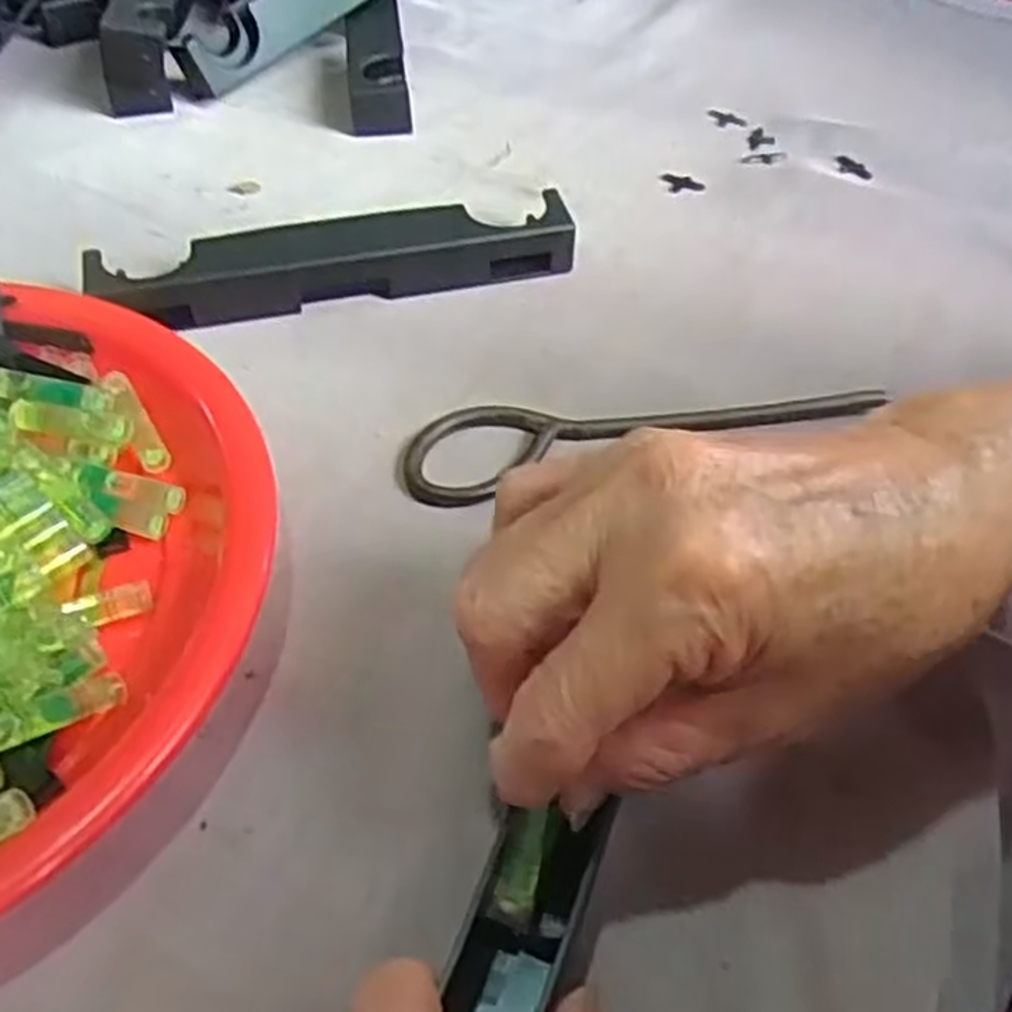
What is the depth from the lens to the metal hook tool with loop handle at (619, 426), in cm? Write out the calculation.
Edge pixels: (411, 499), (875, 390)
True span across the view ~ 17.2 cm
Apparent span = sqrt((875 - 411)**2 + (499 - 390)**2) = 477 px
Focal length ~ 990 px
Distance = focal length * true span / apparent span = 990 * 17.2 / 477 = 35.7 cm
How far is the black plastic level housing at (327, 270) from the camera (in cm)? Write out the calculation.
Edge pixels: (86, 292), (573, 229)
True span across the view ~ 20.1 cm
Apparent span = sqrt((573 - 86)**2 + (292 - 229)**2) = 491 px
Distance = focal length * true span / apparent span = 990 * 20.1 / 491 = 40.5 cm
